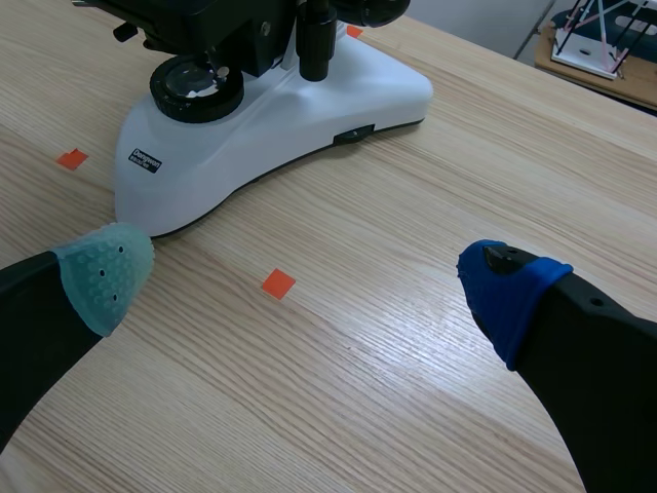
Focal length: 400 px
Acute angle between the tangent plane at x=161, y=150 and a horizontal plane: 24°
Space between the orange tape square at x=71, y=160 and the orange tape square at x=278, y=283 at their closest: 7.7 inches
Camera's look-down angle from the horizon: 60°
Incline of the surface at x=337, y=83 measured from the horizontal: 14°
